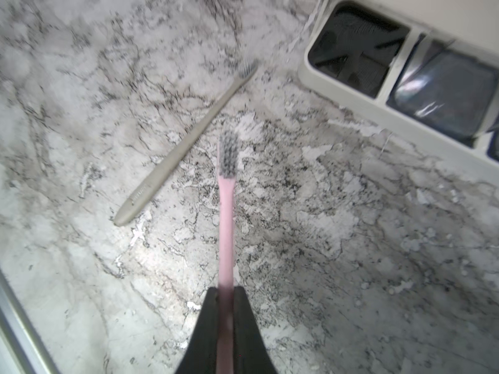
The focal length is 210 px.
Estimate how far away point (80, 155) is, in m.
0.20
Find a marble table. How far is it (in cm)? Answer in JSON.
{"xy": [356, 242], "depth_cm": 16.8}
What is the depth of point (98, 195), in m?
0.19
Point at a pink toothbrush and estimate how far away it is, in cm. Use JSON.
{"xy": [226, 211], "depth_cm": 9.3}
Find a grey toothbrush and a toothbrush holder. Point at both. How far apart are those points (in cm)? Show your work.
Grey toothbrush: pixel (181, 148), depth ≈ 18.7 cm
Toothbrush holder: pixel (339, 89), depth ≈ 17.6 cm
Offset across the image ≈ 14.2 cm
Depth offset = 18.7 - 17.6 = 1.1 cm
Total distance = sqrt(offset across the image^2 + depth offset^2) = sqrt(14.2^2 + 1.1^2) = 14.2 cm
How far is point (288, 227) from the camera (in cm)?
17.4
